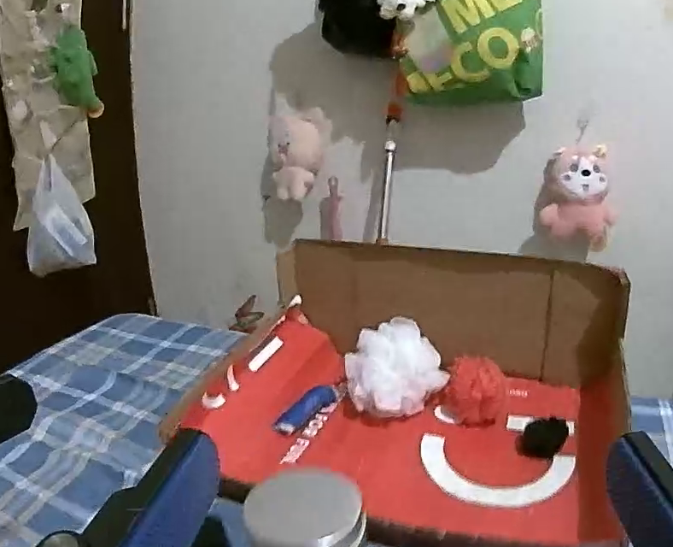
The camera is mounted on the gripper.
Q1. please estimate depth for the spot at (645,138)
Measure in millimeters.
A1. around 1112 mm

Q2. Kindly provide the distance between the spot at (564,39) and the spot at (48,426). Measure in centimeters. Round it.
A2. around 129 cm

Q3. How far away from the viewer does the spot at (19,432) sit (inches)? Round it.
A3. around 6 in

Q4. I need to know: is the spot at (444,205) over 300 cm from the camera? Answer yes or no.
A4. no

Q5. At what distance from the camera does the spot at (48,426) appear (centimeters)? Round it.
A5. around 49 cm

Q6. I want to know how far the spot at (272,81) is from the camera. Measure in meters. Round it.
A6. around 1.47 m

